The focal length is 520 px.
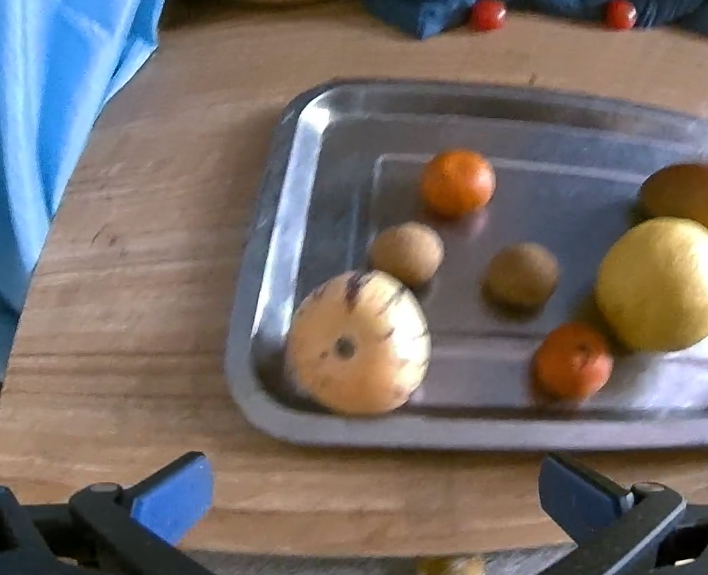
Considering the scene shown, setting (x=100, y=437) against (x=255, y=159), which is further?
(x=255, y=159)

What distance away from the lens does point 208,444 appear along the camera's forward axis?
198 mm

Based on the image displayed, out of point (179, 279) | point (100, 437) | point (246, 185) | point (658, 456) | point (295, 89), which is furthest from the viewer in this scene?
point (295, 89)

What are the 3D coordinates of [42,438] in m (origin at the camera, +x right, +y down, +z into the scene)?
(-0.149, 0.068, 0.202)

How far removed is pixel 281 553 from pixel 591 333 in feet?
0.490

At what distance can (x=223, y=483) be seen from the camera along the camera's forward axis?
18.9 cm

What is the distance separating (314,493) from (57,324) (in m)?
0.159

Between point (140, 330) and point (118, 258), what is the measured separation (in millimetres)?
49

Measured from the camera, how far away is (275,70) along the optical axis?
32.1cm

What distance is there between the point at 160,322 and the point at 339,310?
102 millimetres

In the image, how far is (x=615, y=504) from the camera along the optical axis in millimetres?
87

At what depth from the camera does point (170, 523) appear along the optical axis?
10.3 centimetres

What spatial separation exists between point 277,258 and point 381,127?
0.349 feet

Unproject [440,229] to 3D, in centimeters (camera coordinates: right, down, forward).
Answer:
(4.2, -2.9, 24.5)

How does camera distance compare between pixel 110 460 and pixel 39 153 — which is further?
pixel 39 153

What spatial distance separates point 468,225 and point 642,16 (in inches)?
11.05

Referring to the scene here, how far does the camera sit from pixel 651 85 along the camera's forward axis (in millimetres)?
301

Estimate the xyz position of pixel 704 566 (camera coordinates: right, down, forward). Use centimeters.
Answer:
(5.3, 4.1, 5.5)

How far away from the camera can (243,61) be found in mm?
331

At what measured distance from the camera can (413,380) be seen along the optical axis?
0.171m

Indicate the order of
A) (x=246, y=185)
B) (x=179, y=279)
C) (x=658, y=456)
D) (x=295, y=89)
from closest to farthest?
(x=658, y=456)
(x=179, y=279)
(x=246, y=185)
(x=295, y=89)

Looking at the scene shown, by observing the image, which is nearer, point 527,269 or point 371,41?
point 527,269

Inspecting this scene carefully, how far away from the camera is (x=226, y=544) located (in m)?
0.177
